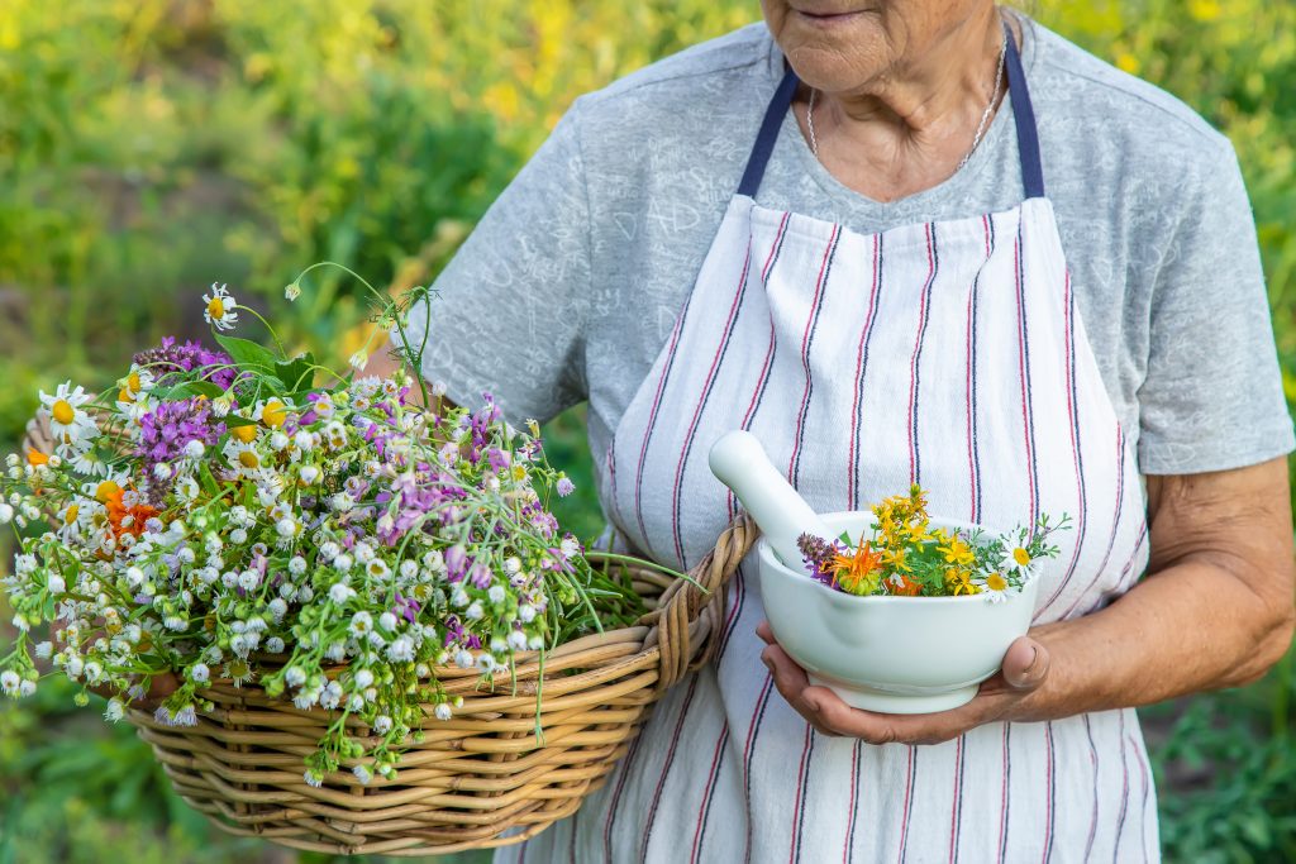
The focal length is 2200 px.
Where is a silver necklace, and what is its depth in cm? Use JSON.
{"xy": [977, 129], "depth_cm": 140.5}
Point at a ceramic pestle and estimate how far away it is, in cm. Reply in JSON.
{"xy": [765, 493], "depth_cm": 124.4}
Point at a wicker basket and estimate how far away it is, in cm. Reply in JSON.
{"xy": [461, 752], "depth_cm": 120.3}
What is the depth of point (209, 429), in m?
1.173
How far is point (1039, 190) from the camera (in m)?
1.362
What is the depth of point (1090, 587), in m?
1.352
